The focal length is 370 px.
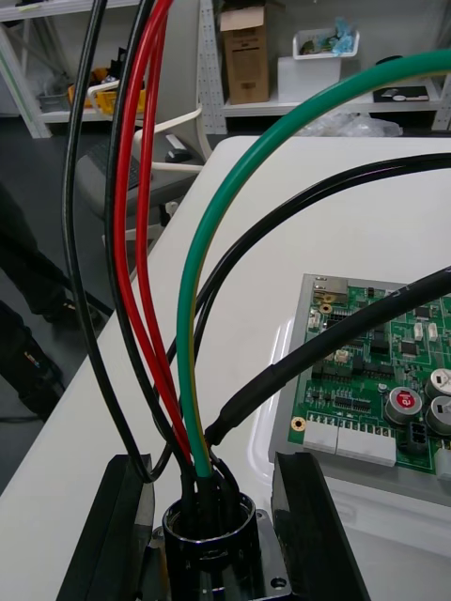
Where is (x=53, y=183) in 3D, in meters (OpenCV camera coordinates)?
(-1.179, -0.807, 2.553)

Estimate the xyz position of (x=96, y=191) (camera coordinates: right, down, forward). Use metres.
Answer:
(-0.477, -0.410, 1.391)

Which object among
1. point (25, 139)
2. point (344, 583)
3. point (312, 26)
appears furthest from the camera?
point (25, 139)

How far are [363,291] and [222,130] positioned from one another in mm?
2582

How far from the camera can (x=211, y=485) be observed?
8.9 centimetres

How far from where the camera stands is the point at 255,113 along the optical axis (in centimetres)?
247.3

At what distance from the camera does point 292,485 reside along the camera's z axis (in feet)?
0.276

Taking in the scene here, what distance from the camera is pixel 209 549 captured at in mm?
80

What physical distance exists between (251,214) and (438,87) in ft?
8.302

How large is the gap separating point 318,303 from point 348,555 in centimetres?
23.7

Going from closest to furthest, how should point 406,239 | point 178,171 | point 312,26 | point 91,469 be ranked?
point 91,469 → point 406,239 → point 178,171 → point 312,26

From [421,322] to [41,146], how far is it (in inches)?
138.61

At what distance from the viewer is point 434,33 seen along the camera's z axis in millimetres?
2186

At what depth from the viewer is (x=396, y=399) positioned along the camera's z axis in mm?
217

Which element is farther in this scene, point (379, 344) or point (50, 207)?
point (50, 207)

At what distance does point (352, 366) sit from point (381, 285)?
0.280 ft

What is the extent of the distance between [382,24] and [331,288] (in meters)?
2.681

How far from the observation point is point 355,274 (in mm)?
523

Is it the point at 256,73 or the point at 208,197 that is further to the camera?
the point at 256,73

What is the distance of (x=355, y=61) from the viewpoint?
2.372 m

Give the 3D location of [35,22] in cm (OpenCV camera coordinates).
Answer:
(-140.7, -208.9, 274.4)

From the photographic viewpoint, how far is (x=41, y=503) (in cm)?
36.0

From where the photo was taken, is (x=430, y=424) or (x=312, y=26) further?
(x=312, y=26)
